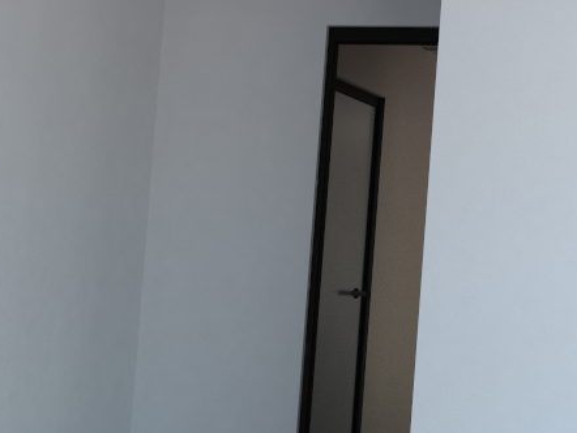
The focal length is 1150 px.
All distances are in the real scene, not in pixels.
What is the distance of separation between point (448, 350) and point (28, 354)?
181 cm

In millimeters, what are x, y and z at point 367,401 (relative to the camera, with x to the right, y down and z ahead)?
(452, 1057, 6520)

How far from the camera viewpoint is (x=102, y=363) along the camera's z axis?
4.80 m

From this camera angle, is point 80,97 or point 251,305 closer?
point 80,97

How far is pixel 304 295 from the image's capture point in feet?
16.0

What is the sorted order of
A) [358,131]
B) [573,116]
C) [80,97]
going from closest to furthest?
[573,116] < [80,97] < [358,131]

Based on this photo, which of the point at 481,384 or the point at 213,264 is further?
the point at 213,264

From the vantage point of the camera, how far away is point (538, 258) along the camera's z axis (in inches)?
120

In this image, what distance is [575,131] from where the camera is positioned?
3022 millimetres

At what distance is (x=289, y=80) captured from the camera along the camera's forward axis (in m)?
4.97

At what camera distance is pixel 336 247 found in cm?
620

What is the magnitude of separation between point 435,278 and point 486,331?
0.21 meters

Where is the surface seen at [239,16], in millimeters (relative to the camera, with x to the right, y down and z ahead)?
(-209, -873, 5073)

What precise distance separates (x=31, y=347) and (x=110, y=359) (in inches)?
24.4

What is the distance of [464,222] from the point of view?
3.15 m

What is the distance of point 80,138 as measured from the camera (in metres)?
4.56

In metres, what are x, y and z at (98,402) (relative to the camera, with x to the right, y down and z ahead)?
(-0.79, 0.77, 4.79)

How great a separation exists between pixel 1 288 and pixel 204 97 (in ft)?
4.66

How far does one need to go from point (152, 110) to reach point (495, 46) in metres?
2.29

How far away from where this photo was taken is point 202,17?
202 inches

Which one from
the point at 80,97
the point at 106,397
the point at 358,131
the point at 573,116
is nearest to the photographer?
the point at 573,116

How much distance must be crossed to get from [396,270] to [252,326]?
2049 mm
